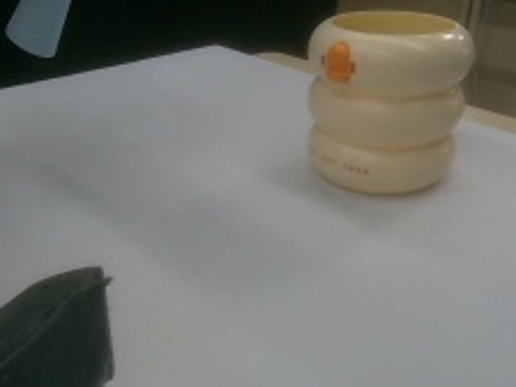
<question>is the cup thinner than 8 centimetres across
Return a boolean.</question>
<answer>false</answer>
